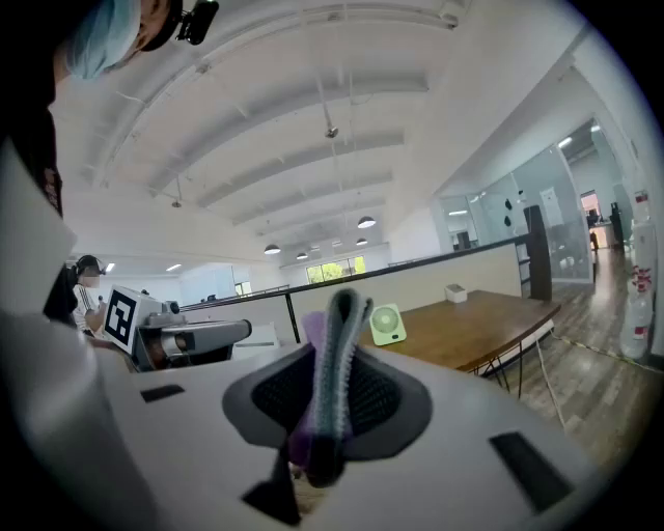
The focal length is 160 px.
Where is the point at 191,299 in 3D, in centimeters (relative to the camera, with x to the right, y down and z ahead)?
(-506.3, 120.1, 426.6)

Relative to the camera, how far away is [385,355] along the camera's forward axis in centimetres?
8.3

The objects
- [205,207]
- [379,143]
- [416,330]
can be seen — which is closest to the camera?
[416,330]

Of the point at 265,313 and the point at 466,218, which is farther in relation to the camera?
the point at 466,218

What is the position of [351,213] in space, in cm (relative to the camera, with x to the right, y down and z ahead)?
(60.3, -199.9, 580.0)

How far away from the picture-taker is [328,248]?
610.5 cm

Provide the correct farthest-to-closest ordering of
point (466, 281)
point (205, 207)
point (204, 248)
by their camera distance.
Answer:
1. point (204, 248)
2. point (205, 207)
3. point (466, 281)

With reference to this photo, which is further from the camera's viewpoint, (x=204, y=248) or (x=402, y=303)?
(x=204, y=248)

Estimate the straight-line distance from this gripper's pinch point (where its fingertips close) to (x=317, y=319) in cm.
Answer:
1.7

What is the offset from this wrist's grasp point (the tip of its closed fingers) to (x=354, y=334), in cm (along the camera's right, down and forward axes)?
(1.8, -1.3, -2.1)

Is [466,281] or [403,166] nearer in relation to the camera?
[466,281]

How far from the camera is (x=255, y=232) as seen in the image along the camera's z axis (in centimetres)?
544.9

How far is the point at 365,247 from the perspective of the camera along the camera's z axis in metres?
6.017

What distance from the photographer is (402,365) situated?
69 mm

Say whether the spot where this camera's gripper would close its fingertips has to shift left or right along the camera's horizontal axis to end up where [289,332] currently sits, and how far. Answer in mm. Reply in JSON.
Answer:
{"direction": "left", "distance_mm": 301}

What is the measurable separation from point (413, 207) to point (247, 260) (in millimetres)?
5761

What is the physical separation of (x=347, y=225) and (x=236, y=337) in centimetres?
619.0

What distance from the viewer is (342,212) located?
5613mm

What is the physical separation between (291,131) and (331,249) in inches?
167.92

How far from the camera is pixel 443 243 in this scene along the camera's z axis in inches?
130.47

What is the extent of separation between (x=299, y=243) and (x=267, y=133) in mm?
4240

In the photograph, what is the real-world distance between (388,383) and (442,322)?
751 millimetres

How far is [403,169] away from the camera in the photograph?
3.634 m

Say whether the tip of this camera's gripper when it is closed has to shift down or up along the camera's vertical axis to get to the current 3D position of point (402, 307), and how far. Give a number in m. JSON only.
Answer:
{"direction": "down", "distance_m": 0.211}

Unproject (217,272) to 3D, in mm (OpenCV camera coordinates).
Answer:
(-4288, 260, 4875)

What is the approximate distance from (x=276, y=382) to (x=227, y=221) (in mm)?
5778

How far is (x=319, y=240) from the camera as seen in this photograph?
613.3 centimetres
